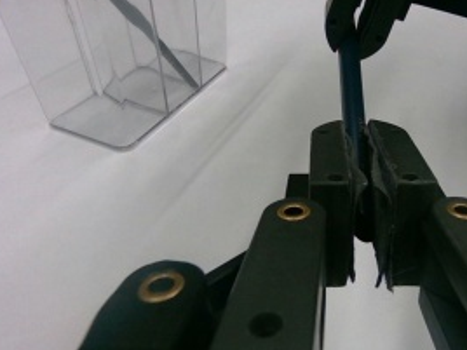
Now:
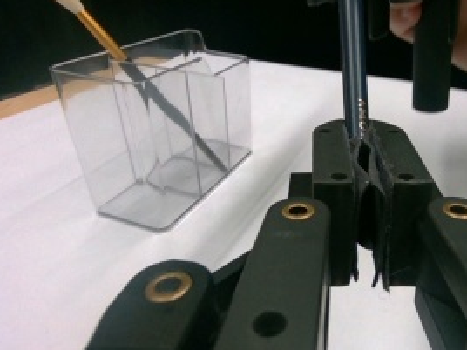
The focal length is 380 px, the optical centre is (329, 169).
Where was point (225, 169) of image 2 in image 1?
[196, 85]
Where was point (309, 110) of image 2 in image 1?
[290, 25]
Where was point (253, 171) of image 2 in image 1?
[227, 89]
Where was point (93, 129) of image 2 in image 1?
[35, 28]
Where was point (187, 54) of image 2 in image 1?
out of view
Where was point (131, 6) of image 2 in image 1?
out of view
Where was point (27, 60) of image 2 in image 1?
out of view
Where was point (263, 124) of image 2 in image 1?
[240, 37]
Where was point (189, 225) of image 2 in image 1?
[154, 145]
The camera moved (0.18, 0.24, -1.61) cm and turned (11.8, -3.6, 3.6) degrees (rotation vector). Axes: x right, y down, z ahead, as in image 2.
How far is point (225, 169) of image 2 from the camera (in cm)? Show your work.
In image 1: (196, 85)
Lens distortion: small
Without the rotation = (196, 85) rotated by (-11.8, 3.6, -3.6) degrees = (222, 173)
Shift in y = 173 - 169 = 4 px, too small to triangulate
Depth by eye ≈ 30.6 cm
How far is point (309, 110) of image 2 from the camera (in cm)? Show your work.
In image 1: (290, 25)
Lens distortion: small
Without the rotation = (290, 25) rotated by (-11.8, 3.6, -3.6) degrees = (309, 111)
Shift in y = 111 - 110 = 1 px, too small to triangulate
Depth by eye ≈ 43.9 cm
